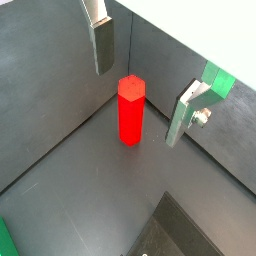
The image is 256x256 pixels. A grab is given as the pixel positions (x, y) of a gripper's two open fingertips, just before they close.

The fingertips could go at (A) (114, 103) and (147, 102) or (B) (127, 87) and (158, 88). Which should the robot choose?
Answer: A

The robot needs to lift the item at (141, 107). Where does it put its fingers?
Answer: [[112, 103], [149, 105]]

